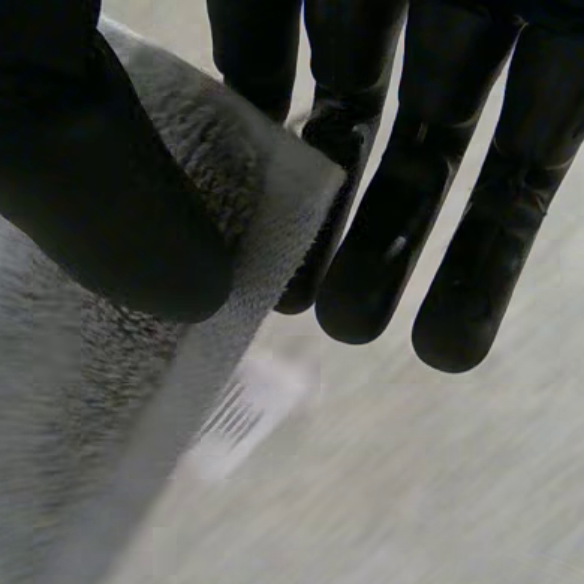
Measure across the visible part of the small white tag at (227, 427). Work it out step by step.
Physical size ≈ 14.8 cm
Opposite edges: (191, 467), (288, 363)
Size in pixels = √((288 − 191)² + (467 − 363)²) = 142 px
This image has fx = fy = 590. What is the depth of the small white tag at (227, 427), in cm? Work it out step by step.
Distance from the camera = focal length × physical size / size in pixels = 590 × 14.8 / 142 = 61.5 cm
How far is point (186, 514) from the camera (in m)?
0.60
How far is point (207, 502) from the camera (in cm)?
60.3
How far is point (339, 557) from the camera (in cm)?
57.5
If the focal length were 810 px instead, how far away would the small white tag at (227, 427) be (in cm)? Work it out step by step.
Distance from the camera = focal length × physical size / size in pixels = 810 × 14.8 / 142 = 84.4 cm
